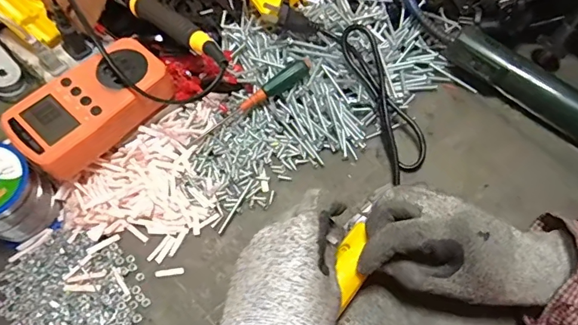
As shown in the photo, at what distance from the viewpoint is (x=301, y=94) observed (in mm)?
430

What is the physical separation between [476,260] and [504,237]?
3.0 cm

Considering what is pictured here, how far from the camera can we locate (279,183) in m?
0.409

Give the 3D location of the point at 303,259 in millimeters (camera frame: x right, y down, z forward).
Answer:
(9, 58, 255)

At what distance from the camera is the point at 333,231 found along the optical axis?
31.9 cm

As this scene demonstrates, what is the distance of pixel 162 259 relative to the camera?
1.241 feet

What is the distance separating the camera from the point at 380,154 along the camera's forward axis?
42.0cm

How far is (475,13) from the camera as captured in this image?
0.459 meters

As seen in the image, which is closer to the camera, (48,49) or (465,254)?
(465,254)

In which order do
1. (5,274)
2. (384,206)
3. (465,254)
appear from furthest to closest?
1. (5,274)
2. (384,206)
3. (465,254)

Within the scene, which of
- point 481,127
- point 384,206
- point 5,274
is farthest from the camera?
point 481,127

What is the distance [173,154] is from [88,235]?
0.320 feet

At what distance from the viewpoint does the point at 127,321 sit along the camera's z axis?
0.356 metres

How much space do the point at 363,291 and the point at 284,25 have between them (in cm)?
25.5

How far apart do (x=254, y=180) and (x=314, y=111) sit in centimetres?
8.9

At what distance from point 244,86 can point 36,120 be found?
0.573ft

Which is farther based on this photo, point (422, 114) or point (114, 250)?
point (422, 114)

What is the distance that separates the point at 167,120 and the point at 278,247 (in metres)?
0.211

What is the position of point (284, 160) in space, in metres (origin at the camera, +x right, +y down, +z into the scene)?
(-0.003, -0.002, 0.418)

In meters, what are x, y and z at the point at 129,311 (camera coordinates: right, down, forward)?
(-0.126, 0.120, 0.360)

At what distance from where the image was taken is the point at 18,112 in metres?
0.382

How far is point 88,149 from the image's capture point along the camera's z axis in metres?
0.382

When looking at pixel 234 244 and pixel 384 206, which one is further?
pixel 234 244
